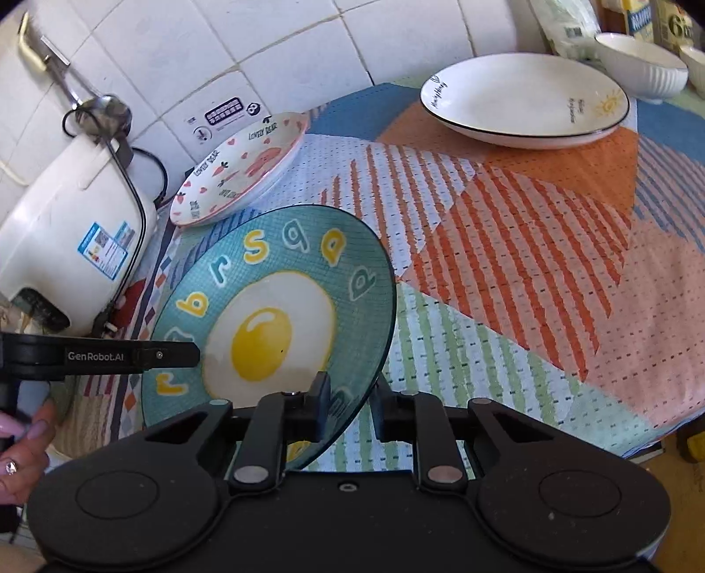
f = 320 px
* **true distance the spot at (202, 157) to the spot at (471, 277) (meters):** 0.458
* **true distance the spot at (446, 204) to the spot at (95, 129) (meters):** 0.459
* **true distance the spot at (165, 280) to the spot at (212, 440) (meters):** 0.308
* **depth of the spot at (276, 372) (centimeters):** 18.3
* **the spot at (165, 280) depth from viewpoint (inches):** 12.7
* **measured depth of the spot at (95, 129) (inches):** 11.9
